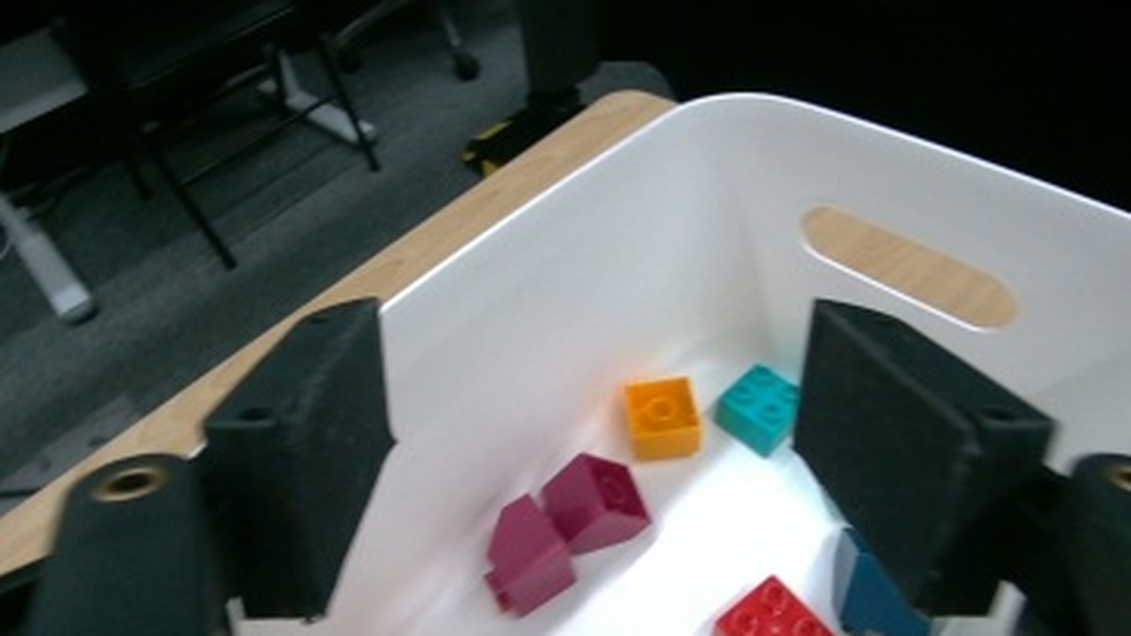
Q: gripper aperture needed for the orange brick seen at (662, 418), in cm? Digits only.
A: 3.5
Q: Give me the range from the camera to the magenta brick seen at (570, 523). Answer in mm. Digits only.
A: 285
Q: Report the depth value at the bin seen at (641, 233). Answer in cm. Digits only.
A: 27.3
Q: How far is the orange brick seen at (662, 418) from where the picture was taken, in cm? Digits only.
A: 31.1
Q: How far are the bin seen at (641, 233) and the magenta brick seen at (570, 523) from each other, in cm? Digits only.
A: 12.5
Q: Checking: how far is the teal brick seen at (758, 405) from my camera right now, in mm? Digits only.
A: 311
